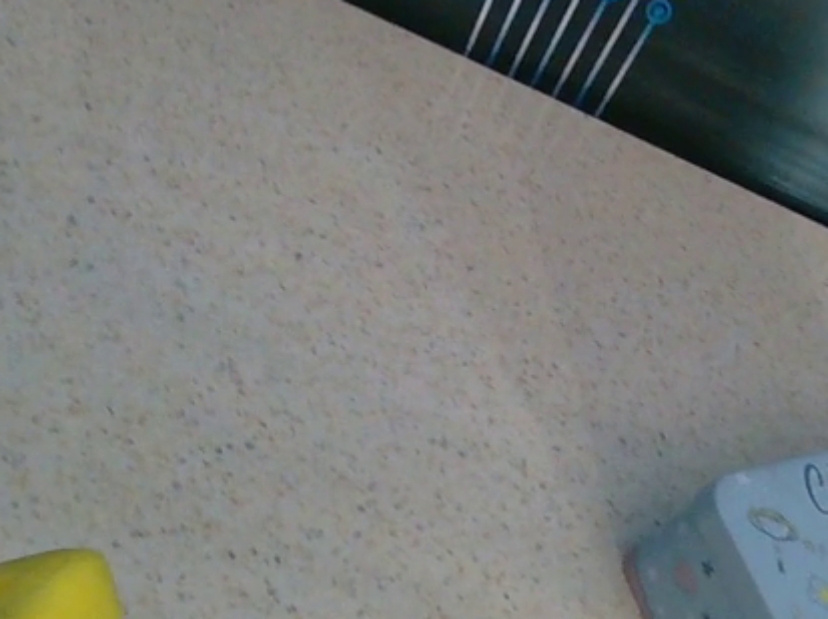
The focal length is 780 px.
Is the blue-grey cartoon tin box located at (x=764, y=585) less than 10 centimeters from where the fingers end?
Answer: No
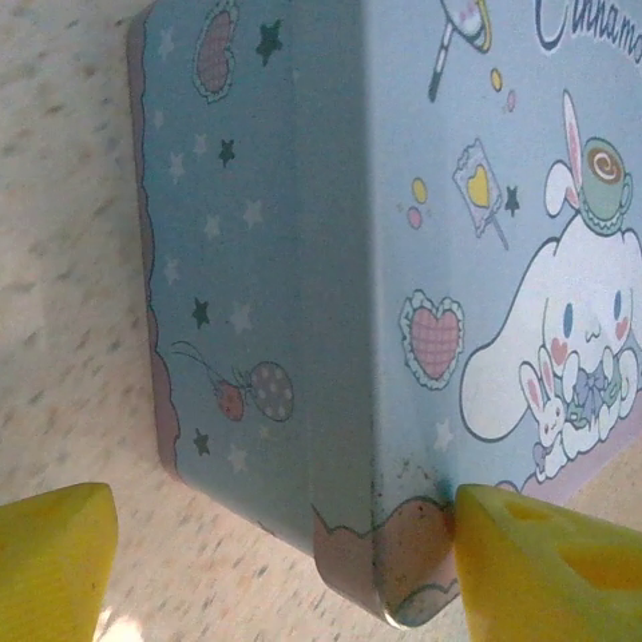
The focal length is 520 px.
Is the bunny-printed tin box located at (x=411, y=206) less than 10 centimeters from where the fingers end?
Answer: Yes
